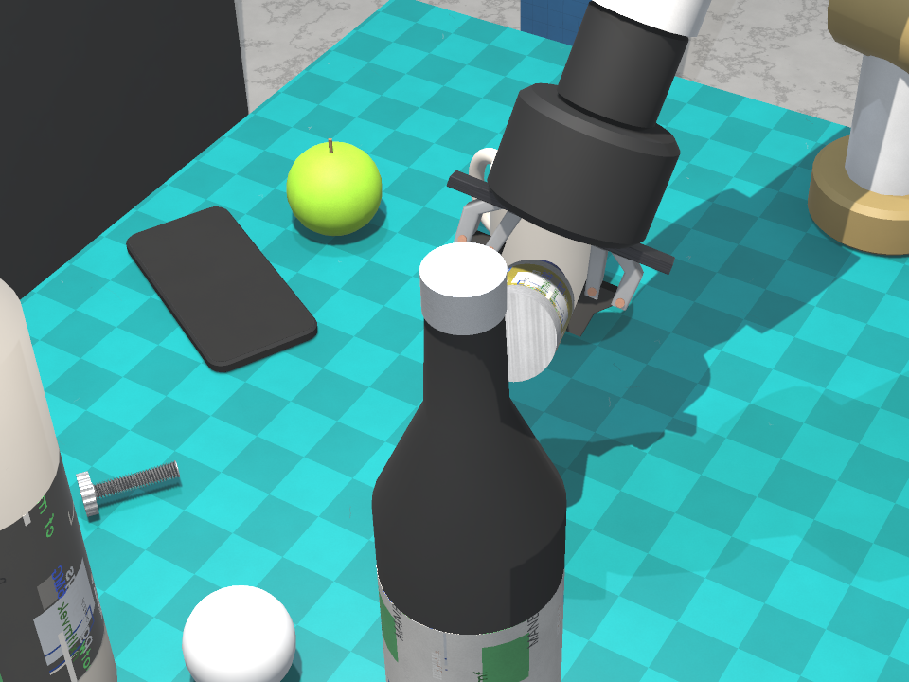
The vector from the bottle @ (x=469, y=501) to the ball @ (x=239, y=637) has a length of 20.8 centimeters.
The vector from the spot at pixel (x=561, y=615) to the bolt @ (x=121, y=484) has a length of 31.1 centimeters.
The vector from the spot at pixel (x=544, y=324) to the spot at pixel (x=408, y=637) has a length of 19.1 centimeters.
